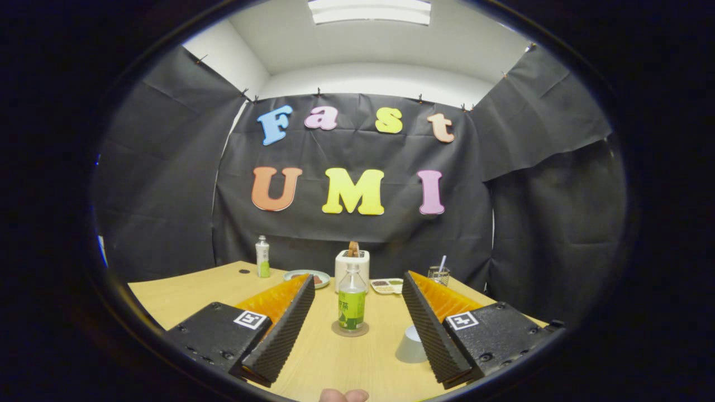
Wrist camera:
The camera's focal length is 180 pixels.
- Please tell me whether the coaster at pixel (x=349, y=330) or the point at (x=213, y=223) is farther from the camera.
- The point at (x=213, y=223).
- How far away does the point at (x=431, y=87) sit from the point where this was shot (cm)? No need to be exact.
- 112 cm.
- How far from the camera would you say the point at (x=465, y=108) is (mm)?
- 1081 mm.
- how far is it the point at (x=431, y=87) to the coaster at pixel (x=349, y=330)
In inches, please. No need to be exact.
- 71 in.
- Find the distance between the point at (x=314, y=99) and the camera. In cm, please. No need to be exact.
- 104 cm.
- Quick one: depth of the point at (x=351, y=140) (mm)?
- 1002 mm.
